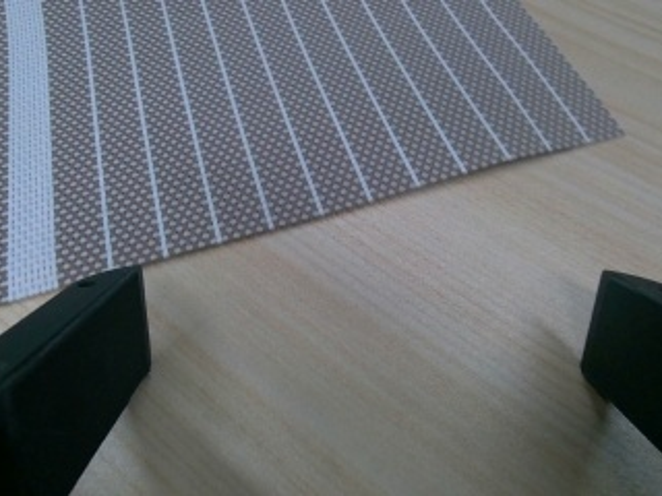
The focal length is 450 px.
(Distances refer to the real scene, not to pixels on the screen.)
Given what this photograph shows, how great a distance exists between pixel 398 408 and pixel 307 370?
20 mm

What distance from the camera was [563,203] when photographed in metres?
0.12

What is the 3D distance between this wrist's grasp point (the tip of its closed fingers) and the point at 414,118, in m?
0.05

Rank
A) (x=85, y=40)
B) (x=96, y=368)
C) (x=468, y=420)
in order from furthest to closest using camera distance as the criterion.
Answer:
1. (x=85, y=40)
2. (x=468, y=420)
3. (x=96, y=368)

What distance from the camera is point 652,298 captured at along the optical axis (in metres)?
0.07

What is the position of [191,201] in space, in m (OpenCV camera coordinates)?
(-0.036, -0.012, 0.113)

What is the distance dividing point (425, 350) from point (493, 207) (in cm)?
4.2

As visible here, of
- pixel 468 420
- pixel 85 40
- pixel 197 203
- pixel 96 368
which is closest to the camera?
pixel 96 368

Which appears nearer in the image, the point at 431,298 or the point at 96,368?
the point at 96,368

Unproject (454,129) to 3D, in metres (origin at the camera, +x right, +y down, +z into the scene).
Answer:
(0.034, -0.033, 0.127)

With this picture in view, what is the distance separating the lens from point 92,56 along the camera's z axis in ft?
0.45

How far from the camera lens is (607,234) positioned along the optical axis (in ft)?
0.37

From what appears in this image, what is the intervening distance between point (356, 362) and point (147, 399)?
4.4cm

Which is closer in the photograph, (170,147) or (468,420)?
(468,420)

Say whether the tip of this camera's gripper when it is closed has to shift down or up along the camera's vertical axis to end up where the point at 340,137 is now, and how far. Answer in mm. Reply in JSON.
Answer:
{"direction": "up", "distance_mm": 37}

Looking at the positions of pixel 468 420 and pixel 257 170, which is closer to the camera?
pixel 468 420

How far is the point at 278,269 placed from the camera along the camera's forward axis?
0.347 ft

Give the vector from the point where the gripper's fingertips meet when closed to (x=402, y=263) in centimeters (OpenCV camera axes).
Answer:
(1.1, -0.3, -0.5)

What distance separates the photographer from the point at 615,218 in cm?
11.5

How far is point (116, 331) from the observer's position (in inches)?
2.67

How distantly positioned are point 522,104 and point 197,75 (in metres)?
0.10

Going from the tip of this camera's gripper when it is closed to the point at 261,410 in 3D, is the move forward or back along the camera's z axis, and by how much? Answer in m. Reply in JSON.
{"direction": "back", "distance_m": 0.021}

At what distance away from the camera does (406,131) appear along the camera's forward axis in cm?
12.6

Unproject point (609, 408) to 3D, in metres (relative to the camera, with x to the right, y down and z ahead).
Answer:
(0.058, 0.033, 0.094)

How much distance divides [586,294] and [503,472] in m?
0.04

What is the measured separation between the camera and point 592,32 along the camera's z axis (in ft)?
0.48

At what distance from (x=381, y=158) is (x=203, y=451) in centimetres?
8.2
